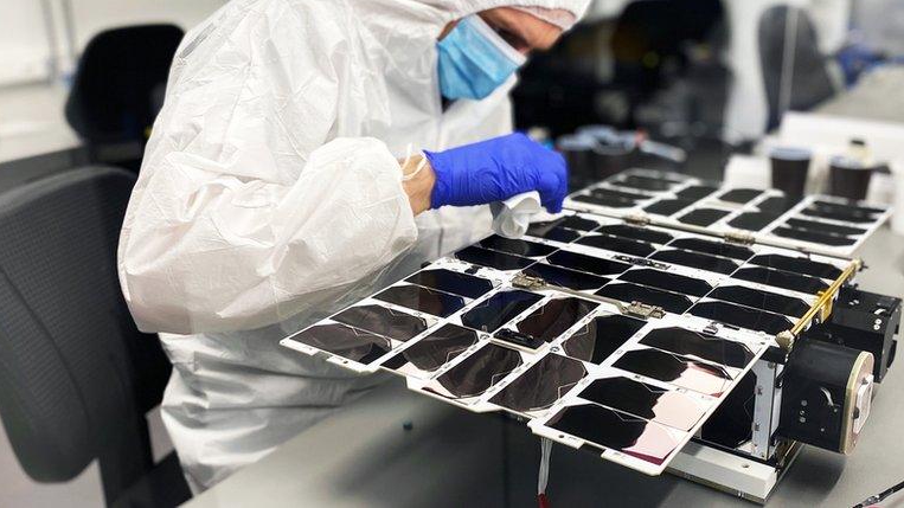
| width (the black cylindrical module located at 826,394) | 8.7 cm |
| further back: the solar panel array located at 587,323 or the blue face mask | the blue face mask |
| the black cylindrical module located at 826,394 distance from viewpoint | 93.2 cm |
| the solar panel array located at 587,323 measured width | 26.4 cm |
